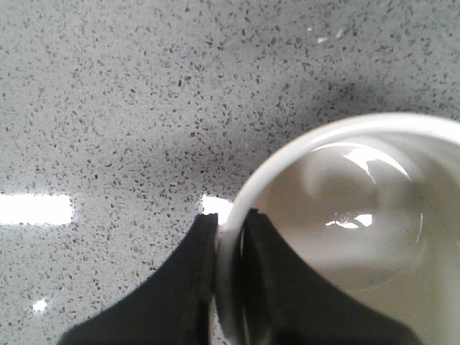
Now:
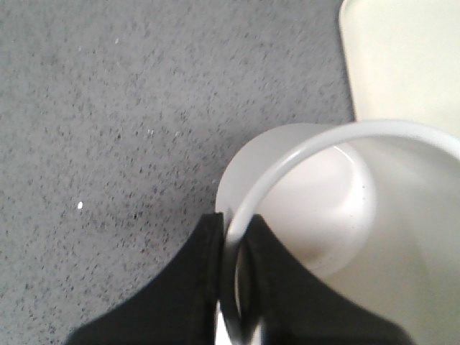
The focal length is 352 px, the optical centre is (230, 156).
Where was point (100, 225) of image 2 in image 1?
[128, 95]
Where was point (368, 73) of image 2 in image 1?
out of view
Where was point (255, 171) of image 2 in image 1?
moved
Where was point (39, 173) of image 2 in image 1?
[38, 11]
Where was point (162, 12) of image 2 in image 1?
out of view
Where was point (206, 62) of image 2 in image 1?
out of view
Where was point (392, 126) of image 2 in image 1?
moved
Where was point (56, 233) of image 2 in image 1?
[68, 104]
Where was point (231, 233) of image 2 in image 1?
moved
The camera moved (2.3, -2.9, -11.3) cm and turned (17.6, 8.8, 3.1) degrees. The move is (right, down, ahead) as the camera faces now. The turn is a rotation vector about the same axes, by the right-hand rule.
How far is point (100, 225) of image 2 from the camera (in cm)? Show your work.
Same point in image 1: (128, 95)
Lens distortion: small
Corrected for the turn = (128, 95) rotated by (-17.6, -8.8, -3.1) degrees = (66, 211)
Disparity in x = 66 − 100 = -34 px
Pixels from centre = 66 − 230 = -164 px
Depth = (focal length × move right − pixels from centre × move ahead) / disparity = (352 × 2.3 − (-164) × (-11.3)) / (-34) = (809.6 − 1853.2) / (-34) = -1043.6 / (-34) = 30.7 cm
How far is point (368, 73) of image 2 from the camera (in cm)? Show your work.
Same point in image 1: out of view, so can't triangulate
Estimated depth ≈ 31.8 cm
